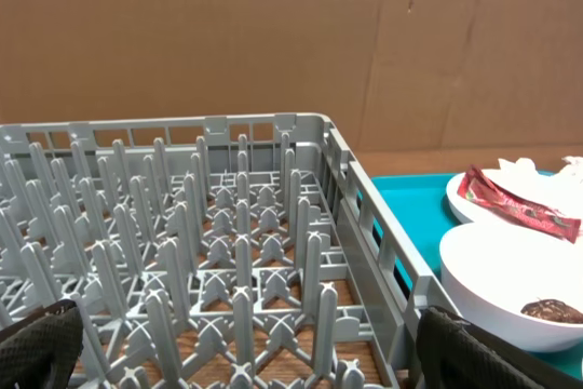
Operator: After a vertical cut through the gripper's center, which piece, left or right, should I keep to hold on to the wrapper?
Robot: right
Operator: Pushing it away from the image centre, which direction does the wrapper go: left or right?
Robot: right
